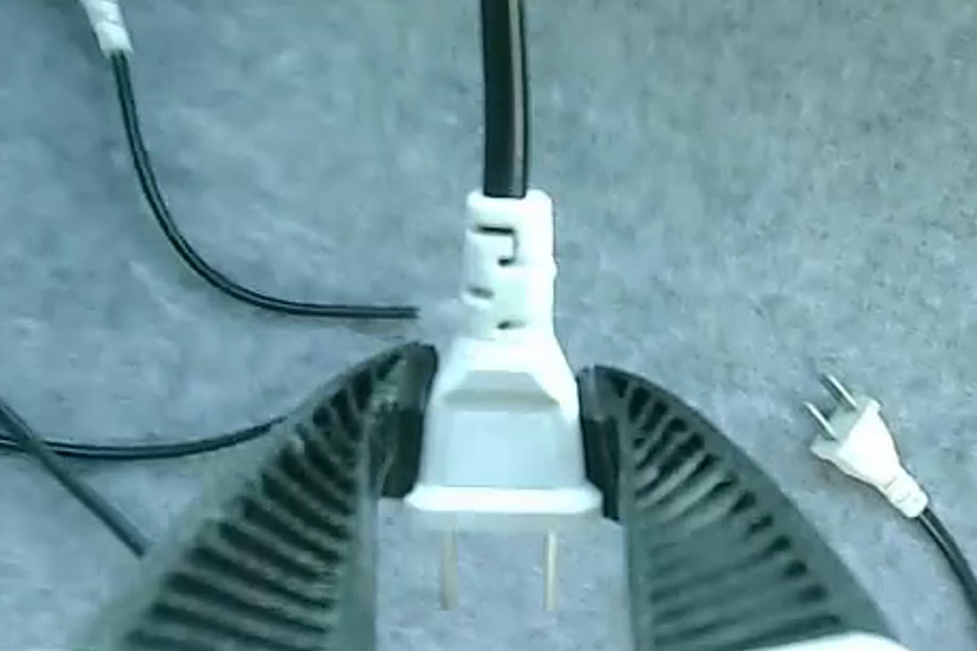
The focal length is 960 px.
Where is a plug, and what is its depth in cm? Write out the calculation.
Position in the image: (852, 441)
Opposite edges: (851, 477), (887, 424)
Apparent size = sqrt((887 - 851)^2 + (477 - 424)^2) = 64 px
True size ≈ 2.0 cm
Distance = focal length * true size / apparent size = 960 * 2.0 / 64 = 30.0 cm
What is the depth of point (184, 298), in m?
0.276
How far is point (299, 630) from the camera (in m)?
0.080
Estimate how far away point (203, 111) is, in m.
0.286
